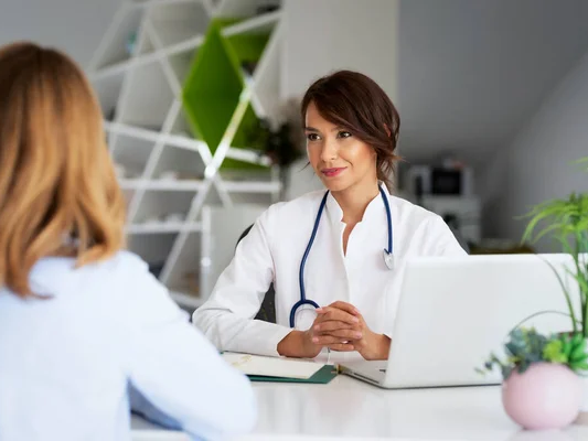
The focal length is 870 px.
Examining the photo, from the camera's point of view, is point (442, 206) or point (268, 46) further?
point (442, 206)

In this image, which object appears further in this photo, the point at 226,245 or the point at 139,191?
the point at 139,191

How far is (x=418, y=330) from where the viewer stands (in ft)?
5.16

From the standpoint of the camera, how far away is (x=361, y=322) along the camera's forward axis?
73.6 inches

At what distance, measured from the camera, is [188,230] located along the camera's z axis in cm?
644

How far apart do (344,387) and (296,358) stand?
1.10 ft

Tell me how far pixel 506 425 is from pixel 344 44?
4.43 metres

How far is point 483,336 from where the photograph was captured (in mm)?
1612

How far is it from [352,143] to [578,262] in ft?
2.87

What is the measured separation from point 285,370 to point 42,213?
2.45 ft

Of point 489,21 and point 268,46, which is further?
point 489,21

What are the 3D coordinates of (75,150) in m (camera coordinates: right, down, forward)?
(-0.29, -0.09, 1.14)

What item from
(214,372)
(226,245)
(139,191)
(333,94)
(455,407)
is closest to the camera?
(214,372)

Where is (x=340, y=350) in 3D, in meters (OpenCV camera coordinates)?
(0.10, 0.28, 1.89)

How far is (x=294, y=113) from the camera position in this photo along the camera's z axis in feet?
17.9

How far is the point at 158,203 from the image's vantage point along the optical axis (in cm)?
685

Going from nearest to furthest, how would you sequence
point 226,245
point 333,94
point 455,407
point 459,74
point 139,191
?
point 455,407
point 333,94
point 226,245
point 139,191
point 459,74

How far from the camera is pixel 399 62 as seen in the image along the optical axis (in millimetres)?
8069

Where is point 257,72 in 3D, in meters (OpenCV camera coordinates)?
(-0.24, -1.00, 5.83)

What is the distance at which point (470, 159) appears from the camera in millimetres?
9331

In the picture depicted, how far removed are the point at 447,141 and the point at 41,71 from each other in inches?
320

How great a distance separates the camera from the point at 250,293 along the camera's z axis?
227 cm

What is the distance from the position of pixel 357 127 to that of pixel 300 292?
0.46 meters
